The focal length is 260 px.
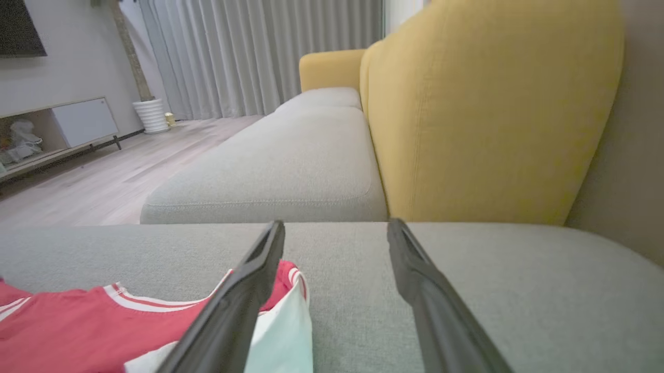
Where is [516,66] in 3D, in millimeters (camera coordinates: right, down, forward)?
(244, -187, 328)

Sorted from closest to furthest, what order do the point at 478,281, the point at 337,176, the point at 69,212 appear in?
the point at 478,281 → the point at 337,176 → the point at 69,212

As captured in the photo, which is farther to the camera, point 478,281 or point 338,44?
point 338,44

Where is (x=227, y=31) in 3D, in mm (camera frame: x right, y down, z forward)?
(-1315, -2221, 3159)

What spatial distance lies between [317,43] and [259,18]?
2.489ft

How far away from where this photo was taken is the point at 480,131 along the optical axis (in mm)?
372

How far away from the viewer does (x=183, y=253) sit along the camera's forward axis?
0.316m

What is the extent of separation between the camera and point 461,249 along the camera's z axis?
0.295 m

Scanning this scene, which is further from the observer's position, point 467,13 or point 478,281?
point 467,13

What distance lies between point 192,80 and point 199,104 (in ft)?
1.051

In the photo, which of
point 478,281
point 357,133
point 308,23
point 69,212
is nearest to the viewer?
point 478,281

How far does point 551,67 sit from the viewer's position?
0.324 m

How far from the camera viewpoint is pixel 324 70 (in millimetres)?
2524

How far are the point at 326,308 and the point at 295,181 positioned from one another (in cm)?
36.7

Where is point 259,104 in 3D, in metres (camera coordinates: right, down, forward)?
(-1.028, -1.446, 3.571)

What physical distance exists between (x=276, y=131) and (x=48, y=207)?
5.027 feet

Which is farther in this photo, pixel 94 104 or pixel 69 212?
pixel 94 104

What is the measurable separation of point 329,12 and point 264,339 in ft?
12.309

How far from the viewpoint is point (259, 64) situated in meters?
3.314

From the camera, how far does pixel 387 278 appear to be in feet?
0.838

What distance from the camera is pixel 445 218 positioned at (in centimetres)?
45.2

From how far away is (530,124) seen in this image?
1.178 feet

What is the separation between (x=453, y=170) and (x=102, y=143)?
3.438 metres
